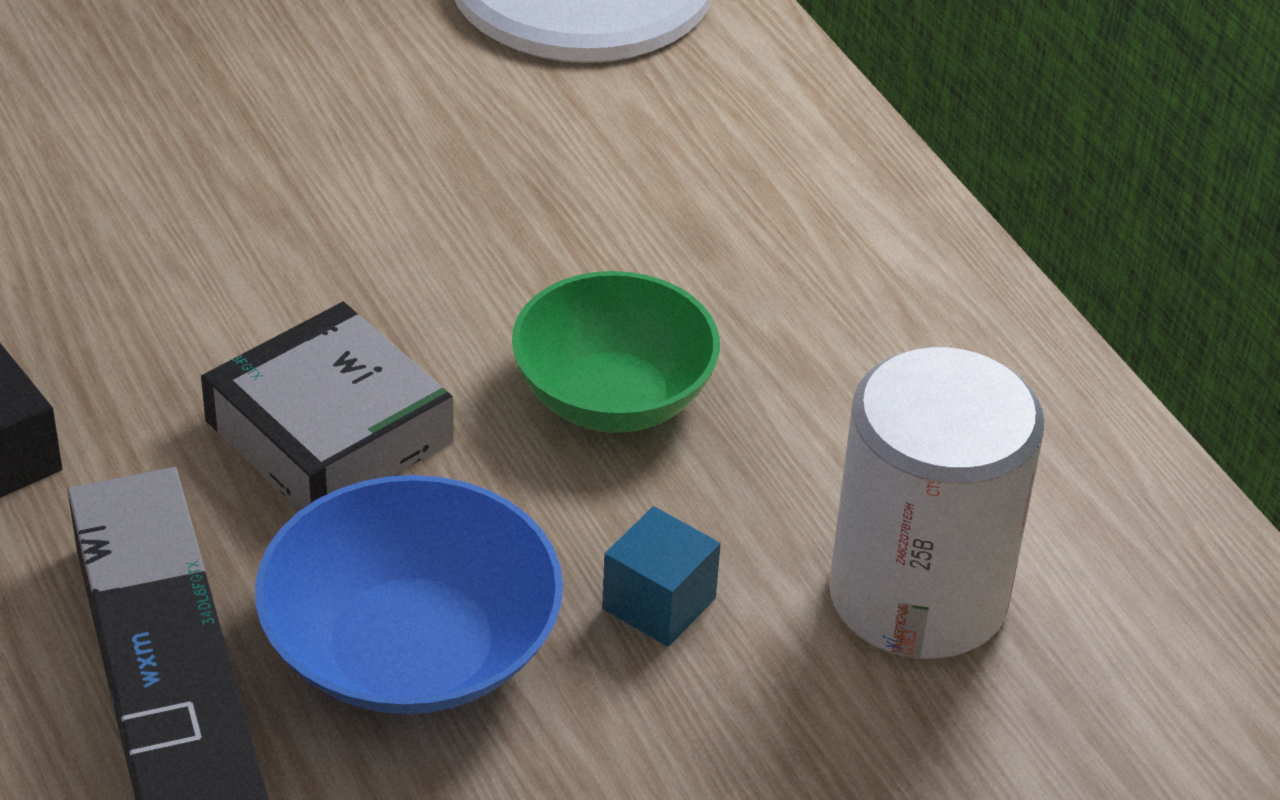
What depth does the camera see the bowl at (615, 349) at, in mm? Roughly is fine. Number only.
1218

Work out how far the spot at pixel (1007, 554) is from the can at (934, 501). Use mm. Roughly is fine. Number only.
54

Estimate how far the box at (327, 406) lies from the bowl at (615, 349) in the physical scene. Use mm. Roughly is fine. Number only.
140

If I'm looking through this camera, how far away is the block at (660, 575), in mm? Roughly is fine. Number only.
1083

